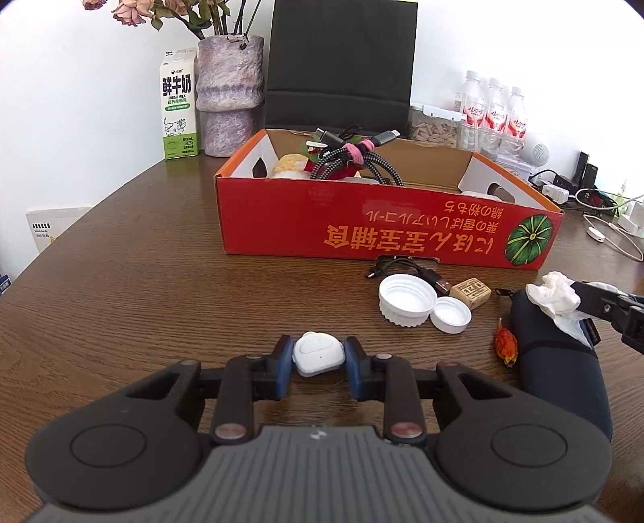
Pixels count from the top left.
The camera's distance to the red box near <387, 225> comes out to 235 mm.
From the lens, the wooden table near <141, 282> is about 217 mm away.
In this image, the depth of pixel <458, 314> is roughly 197 mm.
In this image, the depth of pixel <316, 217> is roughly 231 mm.
